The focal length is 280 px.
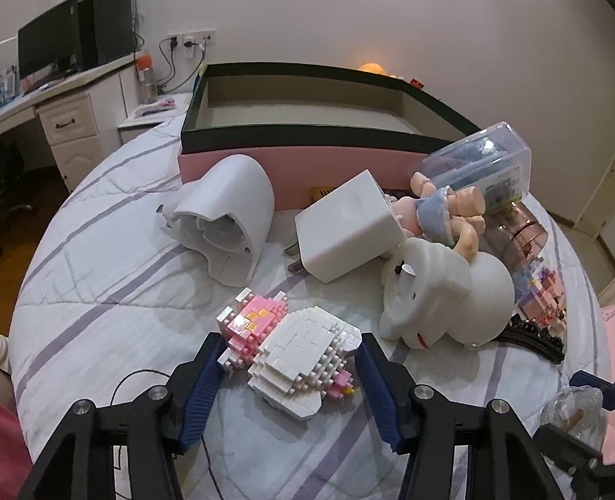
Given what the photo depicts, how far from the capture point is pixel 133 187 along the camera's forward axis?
177 mm

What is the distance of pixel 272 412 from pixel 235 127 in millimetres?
138

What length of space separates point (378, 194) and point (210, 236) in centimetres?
8.7

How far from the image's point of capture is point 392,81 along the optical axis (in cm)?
34.2

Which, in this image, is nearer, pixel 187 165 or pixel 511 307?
pixel 511 307

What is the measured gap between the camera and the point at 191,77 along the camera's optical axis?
110.1cm

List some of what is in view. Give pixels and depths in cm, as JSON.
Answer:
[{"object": "doll", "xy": [448, 206], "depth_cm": 12.2}, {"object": "white rounded toy", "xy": [448, 300], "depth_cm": 9.8}, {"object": "white charger", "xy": [349, 224], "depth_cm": 12.7}]

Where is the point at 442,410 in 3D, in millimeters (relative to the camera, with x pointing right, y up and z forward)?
(40, -46, 63)

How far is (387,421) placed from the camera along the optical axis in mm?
71

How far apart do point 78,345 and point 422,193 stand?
195mm

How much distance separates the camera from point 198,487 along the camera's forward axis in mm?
67

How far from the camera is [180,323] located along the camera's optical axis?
11.4 centimetres

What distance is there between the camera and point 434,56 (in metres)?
1.076

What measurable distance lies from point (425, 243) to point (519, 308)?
0.394 ft

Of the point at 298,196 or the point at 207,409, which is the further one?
the point at 298,196

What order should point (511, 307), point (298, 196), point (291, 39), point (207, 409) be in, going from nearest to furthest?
1. point (207, 409)
2. point (511, 307)
3. point (298, 196)
4. point (291, 39)

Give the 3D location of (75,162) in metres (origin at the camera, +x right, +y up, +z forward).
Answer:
(-0.969, 0.397, 0.819)

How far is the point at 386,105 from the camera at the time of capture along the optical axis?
14.45 inches
